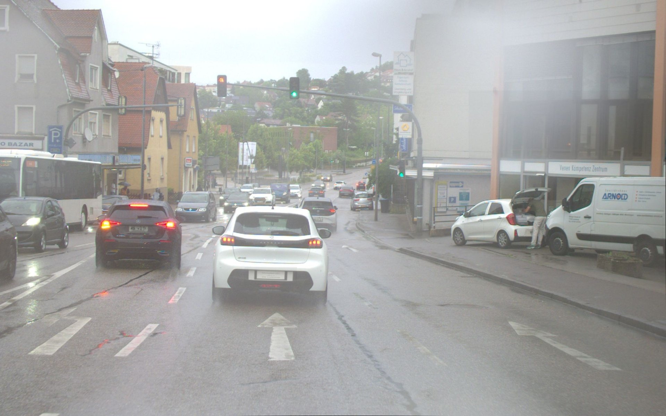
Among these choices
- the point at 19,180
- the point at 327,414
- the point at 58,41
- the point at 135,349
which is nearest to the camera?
the point at 327,414

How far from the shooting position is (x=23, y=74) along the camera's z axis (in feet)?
220

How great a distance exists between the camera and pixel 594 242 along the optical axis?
106 feet

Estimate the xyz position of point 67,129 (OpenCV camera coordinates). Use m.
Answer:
(-13.31, -3.74, 59.97)

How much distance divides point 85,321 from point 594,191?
2057 centimetres

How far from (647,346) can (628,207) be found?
58.8 feet

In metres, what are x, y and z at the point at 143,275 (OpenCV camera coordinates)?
(-3.52, 1.35, 22.35)

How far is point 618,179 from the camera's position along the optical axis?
3162cm

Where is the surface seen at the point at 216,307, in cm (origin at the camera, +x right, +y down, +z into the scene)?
(-157, 142, 1637)

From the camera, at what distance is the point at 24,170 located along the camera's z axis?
40643 millimetres

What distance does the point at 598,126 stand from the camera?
3625 centimetres

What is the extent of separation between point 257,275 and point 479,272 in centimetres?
1202

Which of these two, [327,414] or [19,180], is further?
[19,180]

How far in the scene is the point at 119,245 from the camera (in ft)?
79.0

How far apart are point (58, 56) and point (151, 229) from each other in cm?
4502

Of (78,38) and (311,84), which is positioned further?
(78,38)

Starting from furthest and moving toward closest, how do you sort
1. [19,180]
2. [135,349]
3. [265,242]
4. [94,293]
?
[19,180]
[94,293]
[265,242]
[135,349]

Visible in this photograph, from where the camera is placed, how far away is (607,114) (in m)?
35.9

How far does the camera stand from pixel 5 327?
13.4 metres

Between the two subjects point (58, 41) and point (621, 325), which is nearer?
point (621, 325)

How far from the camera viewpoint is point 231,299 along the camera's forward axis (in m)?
16.3

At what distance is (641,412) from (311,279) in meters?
7.69

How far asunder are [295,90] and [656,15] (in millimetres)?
22110
